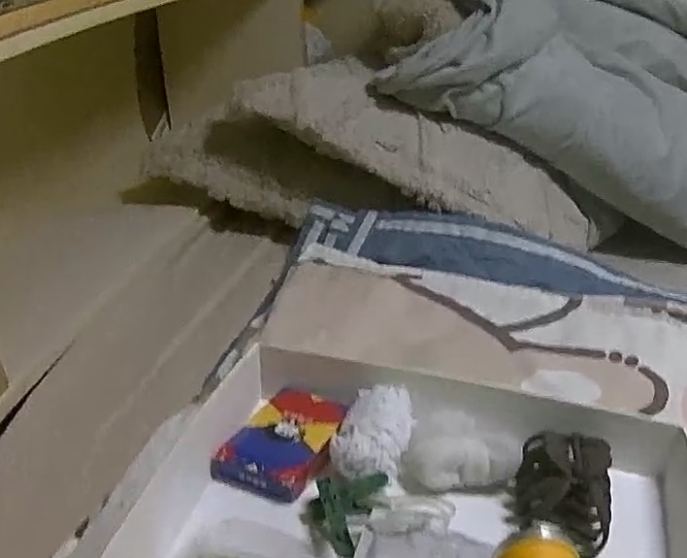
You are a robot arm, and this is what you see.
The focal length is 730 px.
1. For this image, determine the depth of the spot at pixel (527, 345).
60.2 centimetres
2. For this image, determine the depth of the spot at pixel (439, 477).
44.4 centimetres
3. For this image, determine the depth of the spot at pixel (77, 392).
57.4 centimetres
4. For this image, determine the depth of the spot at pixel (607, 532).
40.1 centimetres
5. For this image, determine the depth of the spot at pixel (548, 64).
74.1 centimetres
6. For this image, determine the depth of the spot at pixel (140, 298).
69.8 centimetres
